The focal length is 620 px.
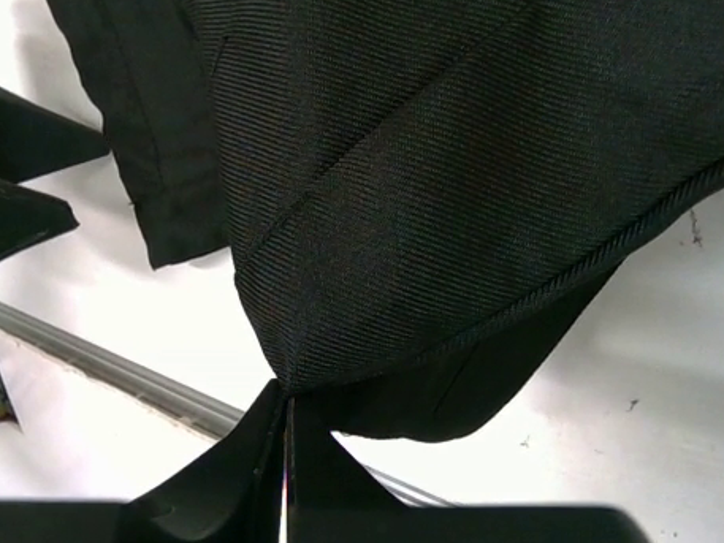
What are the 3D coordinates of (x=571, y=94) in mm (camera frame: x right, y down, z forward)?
(41, -35, 129)

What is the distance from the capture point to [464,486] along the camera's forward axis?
0.288 m

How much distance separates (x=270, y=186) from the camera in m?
0.150

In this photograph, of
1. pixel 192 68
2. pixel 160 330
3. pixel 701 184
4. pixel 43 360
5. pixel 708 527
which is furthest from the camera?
pixel 43 360

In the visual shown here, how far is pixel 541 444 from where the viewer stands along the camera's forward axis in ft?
0.837

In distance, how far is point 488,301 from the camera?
136 mm

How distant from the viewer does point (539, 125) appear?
0.429ft

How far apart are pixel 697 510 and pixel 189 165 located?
0.266 metres

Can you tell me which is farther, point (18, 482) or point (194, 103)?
point (18, 482)

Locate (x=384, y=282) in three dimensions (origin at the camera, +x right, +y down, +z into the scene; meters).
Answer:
(0.005, 0.003, 0.137)

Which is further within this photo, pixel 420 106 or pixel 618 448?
pixel 618 448

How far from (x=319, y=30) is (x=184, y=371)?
0.298 meters

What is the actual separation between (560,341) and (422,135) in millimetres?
128

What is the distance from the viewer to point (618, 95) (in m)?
0.127

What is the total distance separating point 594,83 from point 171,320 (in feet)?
1.016

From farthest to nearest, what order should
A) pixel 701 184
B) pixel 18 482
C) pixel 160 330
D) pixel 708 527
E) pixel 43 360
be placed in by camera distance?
pixel 18 482, pixel 43 360, pixel 160 330, pixel 708 527, pixel 701 184

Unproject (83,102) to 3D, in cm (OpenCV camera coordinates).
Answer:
(-15.9, -9.7, 35.1)

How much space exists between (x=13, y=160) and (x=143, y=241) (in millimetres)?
85

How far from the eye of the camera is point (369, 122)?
0.465 feet

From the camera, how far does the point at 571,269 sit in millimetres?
132

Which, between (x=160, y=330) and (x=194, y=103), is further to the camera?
(x=160, y=330)

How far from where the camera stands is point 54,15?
316 mm

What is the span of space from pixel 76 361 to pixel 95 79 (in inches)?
10.20
